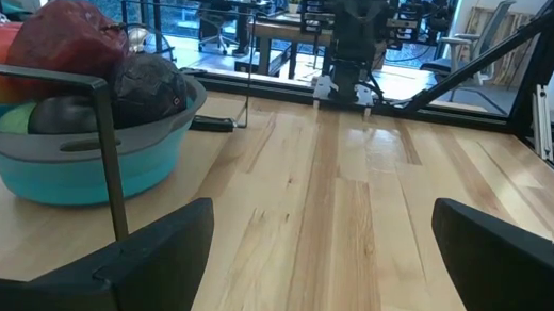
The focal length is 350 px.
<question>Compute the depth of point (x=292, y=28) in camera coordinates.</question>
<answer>about 194 cm</answer>
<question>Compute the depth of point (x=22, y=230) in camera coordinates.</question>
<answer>about 27 cm</answer>
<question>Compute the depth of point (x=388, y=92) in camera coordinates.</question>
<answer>about 80 cm</answer>
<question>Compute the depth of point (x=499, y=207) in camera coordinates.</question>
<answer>about 43 cm</answer>
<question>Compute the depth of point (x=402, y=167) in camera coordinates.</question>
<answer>about 50 cm</answer>
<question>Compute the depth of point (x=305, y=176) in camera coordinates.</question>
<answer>about 46 cm</answer>
